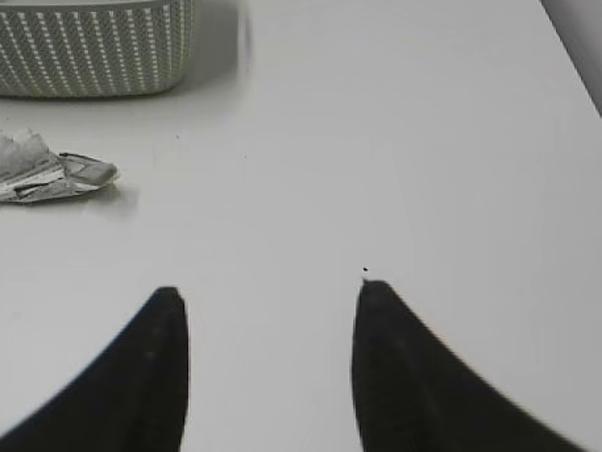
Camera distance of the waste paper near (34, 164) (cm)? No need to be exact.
About 40 cm

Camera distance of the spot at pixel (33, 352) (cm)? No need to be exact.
About 35 cm

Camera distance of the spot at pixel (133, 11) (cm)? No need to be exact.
About 39 cm

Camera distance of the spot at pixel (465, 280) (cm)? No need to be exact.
About 38 cm

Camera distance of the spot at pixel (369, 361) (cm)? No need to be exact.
About 11 cm

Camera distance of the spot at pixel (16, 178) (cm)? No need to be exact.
About 40 cm

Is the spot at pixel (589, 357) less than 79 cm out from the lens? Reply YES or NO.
YES

